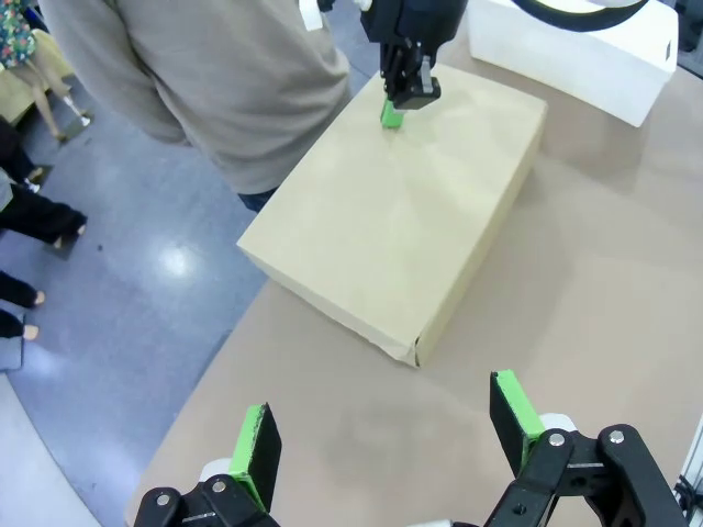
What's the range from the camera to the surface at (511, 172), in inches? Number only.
15.1
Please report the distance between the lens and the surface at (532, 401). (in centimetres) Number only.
40.8
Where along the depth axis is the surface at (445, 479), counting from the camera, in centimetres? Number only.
39.5
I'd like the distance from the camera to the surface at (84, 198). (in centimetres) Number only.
194.6
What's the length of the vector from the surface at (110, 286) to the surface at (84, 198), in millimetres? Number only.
752
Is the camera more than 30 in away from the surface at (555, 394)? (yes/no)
no
